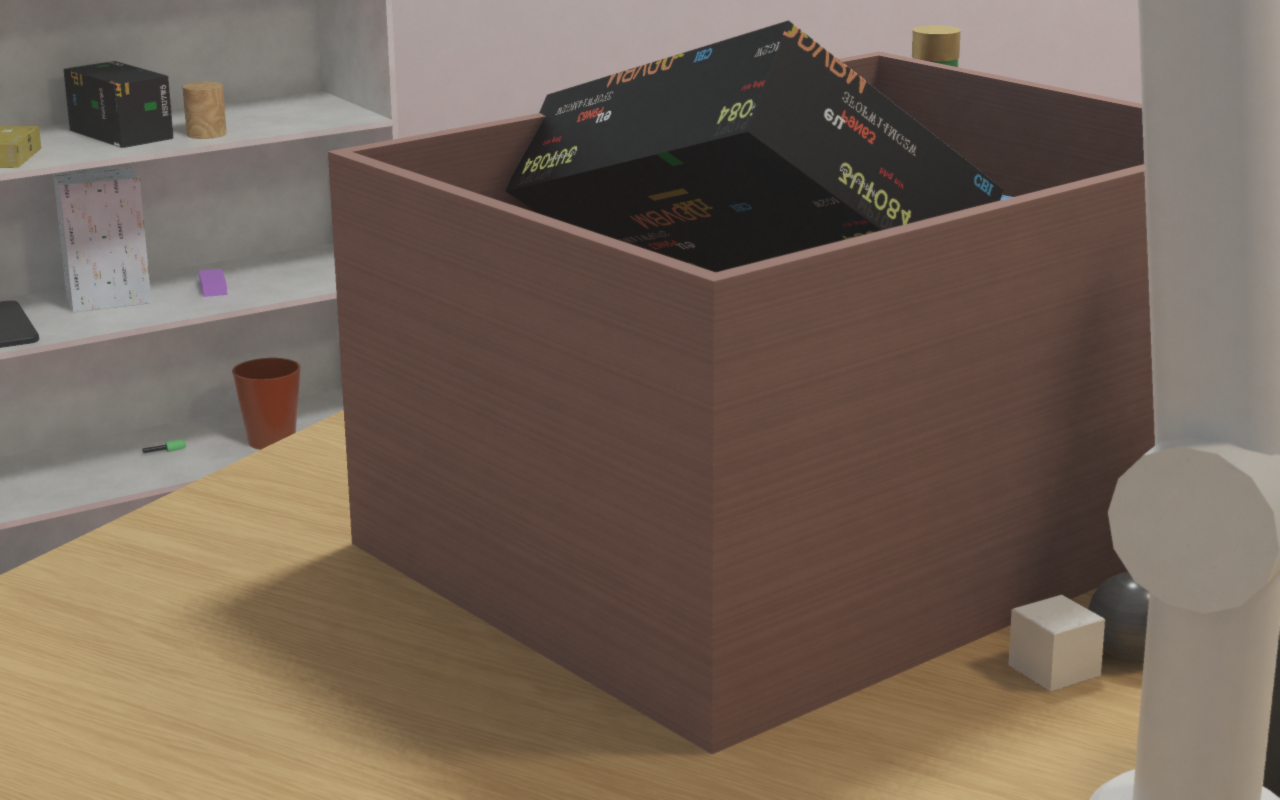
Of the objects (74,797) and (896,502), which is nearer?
(74,797)

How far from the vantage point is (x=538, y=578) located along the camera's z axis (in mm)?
1014

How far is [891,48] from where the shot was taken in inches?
139.25

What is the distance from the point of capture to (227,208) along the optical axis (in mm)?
2675

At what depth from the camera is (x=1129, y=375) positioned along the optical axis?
3.484 ft

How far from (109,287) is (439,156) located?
1.486 metres

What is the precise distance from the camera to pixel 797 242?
1066 mm

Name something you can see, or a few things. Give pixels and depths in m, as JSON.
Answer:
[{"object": "box", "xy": [740, 155], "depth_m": 0.998}]

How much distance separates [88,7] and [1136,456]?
176.0 cm

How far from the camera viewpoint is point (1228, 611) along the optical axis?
76.5cm

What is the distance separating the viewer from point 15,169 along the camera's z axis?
2.319 metres

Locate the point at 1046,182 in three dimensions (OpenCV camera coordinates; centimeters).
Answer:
(23.6, -12.6, 122.1)

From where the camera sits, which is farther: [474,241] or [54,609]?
[54,609]

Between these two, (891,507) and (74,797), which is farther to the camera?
(891,507)

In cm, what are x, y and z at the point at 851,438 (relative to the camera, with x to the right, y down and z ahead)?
(9.4, 1.7, 93.9)

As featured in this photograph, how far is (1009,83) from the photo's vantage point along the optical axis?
1.226 m

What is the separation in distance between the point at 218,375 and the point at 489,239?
1820 mm

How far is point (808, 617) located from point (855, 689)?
0.057 meters
